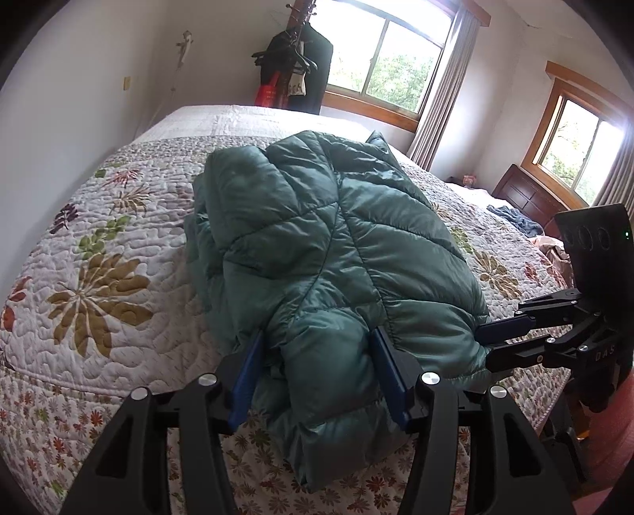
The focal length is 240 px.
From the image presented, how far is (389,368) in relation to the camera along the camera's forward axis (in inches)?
3.43

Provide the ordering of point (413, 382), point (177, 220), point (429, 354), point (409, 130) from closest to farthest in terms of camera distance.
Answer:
1. point (413, 382)
2. point (429, 354)
3. point (177, 220)
4. point (409, 130)

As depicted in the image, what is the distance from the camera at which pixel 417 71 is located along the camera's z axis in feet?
5.45

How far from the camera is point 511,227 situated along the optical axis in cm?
61.0

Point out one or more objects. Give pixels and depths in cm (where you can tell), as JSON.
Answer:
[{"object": "wooden headboard", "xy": [527, 194]}, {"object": "bed", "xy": [99, 258]}, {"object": "teal quilted puffer jacket", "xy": [329, 238], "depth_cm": 15.1}, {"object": "blue cloth", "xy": [515, 220], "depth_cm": 159.6}, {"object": "window", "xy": [380, 60]}]

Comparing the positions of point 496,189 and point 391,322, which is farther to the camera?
point 496,189

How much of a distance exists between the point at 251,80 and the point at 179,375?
2.00 metres

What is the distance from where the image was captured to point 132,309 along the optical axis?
0.18m

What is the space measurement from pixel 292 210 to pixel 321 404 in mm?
112

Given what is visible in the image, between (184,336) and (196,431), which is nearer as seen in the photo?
(196,431)

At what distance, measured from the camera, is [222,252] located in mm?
148

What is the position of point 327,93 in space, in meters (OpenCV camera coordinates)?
(0.100, -1.500, 1.669)

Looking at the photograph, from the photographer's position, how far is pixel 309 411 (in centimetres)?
9.3

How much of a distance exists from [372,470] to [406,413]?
0.12 metres

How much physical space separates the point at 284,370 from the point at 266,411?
26 mm

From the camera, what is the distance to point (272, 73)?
131.2 centimetres

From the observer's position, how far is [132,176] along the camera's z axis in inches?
13.33

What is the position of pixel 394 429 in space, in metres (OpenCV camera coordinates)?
(0.038, 0.078, 0.096)
